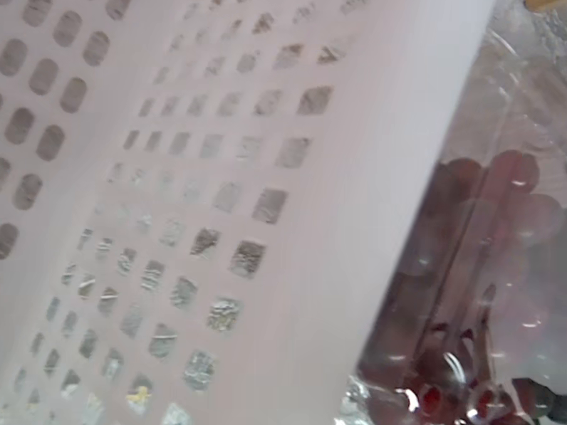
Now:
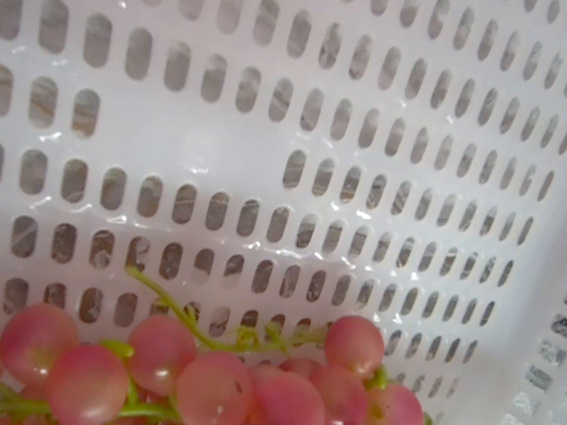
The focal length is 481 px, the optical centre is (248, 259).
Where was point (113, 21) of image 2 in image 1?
out of view
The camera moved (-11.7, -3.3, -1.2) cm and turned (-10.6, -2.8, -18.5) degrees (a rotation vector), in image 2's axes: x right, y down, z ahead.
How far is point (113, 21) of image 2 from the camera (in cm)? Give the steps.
Same point in image 1: out of view, so can't triangulate
Estimated depth ~ 11.1 cm
